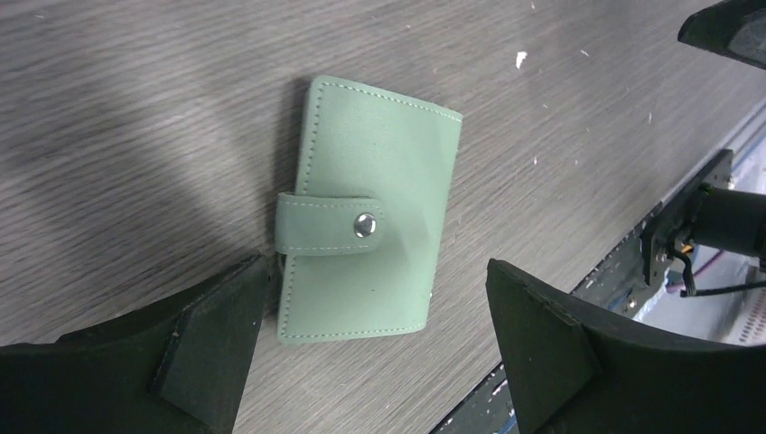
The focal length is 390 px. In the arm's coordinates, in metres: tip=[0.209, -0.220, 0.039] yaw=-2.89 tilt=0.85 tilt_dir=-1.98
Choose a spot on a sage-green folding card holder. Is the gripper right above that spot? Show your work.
Sage-green folding card holder: at (359, 217)
Where the gripper would land: (357, 257)
Error right in the picture ≈ -0.003 m
Error up in the picture ≈ 0.018 m
Picture right, in the arm's axes = (cos(yaw), sin(yaw)) = (cos(-2.89), sin(-2.89)) = (-0.969, -0.249)
Picture up, in the arm's axes = (-sin(yaw), cos(yaw)) = (0.249, -0.969)
Move = error right · picture right + error up · picture up = -0.003 · (-0.969, -0.249) + 0.018 · (0.249, -0.969) = (0.007, -0.017) m
New position = tip + move = (0.209, -0.220) + (0.007, -0.017) = (0.216, -0.237) m
Length of the move = √(0.007² + (-0.017)²) = 0.018 m
Lined up (within 0.02 m)? 0.018 < 0.02, so yes
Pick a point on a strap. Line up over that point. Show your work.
Strap: at (328, 226)
Where the gripper would land: (357, 257)
Error right in the picture ≈ -0.015 m
Error up in the picture ≈ 0.016 m
Picture right, in the arm's axes = (cos(yaw), sin(yaw)) = (cos(-2.89), sin(-2.89)) = (-0.969, -0.249)
Picture up, in the arm's axes = (-sin(yaw), cos(yaw)) = (0.249, -0.969)
Move = error right · picture right + error up · picture up = -0.015 · (-0.969, -0.249) + 0.016 · (0.249, -0.969) = (0.019, -0.012) m
New position = tip + move = (0.209, -0.220) + (0.019, -0.012) = (0.228, -0.232) m
Length of the move = √(0.019² + (-0.012)²) = 0.022 m
Lined up before moving (within 0.02 m)? 0.022 ≥ 0.02, so no
